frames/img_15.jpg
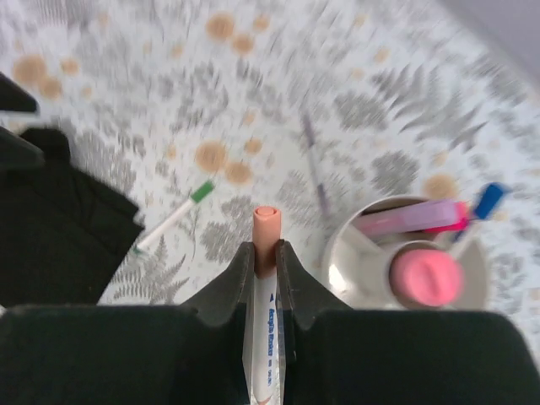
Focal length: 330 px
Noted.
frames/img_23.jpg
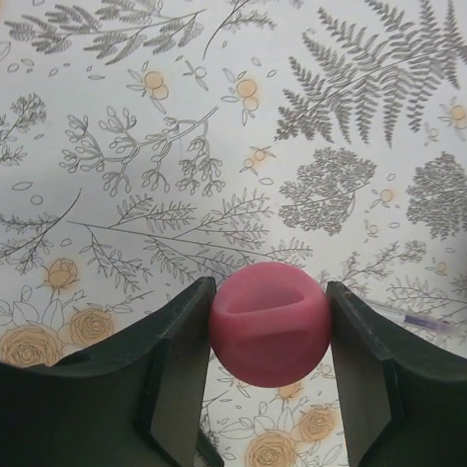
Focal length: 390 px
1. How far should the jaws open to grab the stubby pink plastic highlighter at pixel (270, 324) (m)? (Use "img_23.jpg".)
Approx. 0.040 m
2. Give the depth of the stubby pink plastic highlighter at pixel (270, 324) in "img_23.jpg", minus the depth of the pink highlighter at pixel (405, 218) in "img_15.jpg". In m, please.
-0.185 m
